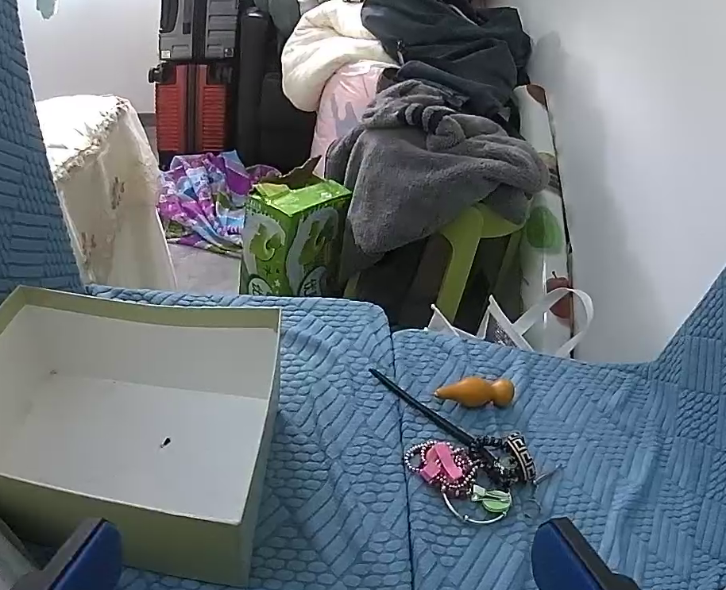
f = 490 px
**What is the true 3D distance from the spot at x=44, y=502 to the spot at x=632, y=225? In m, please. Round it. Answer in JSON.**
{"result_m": 0.90}

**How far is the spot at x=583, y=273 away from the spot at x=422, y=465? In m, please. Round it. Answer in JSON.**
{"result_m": 0.67}

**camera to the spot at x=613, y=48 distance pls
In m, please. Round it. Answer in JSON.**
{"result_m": 0.78}

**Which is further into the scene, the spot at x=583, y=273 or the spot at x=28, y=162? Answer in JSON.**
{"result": "spot at x=583, y=273"}

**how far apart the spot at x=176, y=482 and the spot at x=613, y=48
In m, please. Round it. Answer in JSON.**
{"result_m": 1.01}

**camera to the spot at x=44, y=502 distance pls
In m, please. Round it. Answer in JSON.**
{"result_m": 0.22}

